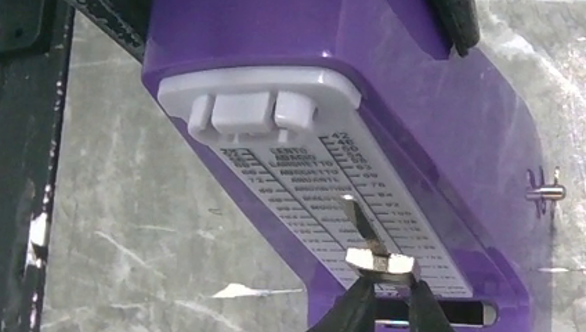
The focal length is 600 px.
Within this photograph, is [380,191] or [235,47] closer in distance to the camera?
[235,47]

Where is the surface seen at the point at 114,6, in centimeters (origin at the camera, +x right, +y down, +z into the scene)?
(-3.1, -2.8, 11.7)

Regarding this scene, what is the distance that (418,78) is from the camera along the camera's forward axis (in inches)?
4.31

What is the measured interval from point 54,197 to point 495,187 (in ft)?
0.944

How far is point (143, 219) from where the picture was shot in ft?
1.120

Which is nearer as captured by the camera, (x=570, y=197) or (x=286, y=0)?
(x=286, y=0)

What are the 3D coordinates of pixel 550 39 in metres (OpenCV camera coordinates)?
(0.125, -0.062, 0.280)

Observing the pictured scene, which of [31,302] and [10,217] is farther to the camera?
[10,217]

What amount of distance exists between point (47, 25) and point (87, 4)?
317mm

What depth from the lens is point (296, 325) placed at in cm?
28.7

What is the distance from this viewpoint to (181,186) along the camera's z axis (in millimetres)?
339

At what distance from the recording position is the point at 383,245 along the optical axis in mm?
144

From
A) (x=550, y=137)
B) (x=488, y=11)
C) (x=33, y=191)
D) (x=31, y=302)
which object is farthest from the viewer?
(x=33, y=191)

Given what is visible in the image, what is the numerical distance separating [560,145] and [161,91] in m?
0.214

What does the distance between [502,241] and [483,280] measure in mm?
20

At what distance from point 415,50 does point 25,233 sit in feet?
1.036

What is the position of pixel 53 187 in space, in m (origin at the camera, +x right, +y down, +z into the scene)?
(-0.133, 0.014, 0.372)

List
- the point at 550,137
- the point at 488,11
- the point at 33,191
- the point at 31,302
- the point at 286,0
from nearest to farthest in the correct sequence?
the point at 286,0 → the point at 550,137 → the point at 488,11 → the point at 31,302 → the point at 33,191

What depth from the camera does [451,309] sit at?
7.80 inches

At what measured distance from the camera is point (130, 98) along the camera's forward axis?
0.371 metres

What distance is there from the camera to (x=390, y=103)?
101 mm

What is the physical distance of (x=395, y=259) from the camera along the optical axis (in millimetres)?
146
